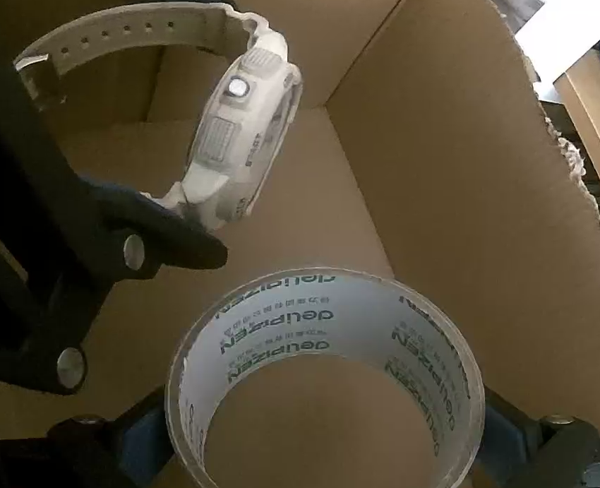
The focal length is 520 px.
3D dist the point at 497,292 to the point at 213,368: 0.11 metres.
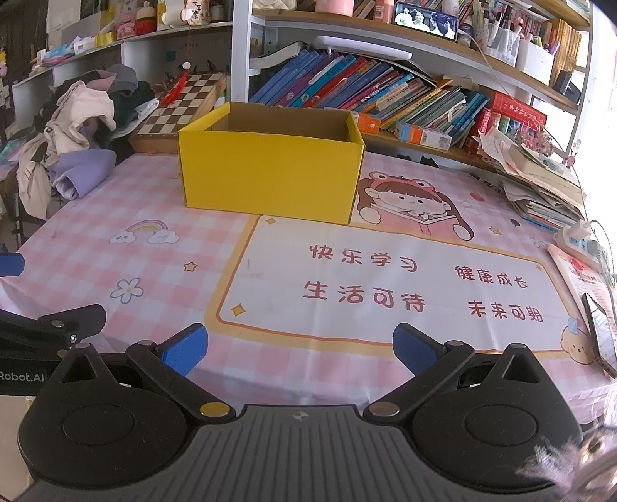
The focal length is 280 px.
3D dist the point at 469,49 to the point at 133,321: 0.81 metres.
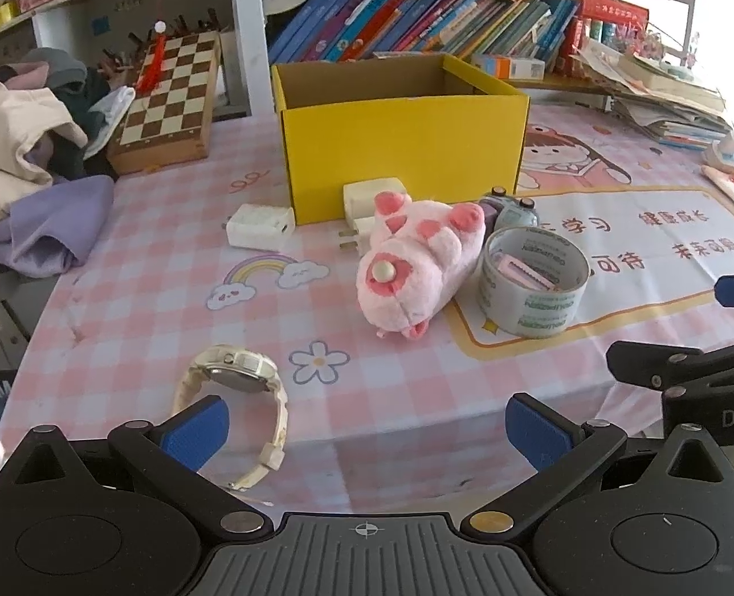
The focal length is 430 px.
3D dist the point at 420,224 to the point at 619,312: 0.19 metres.
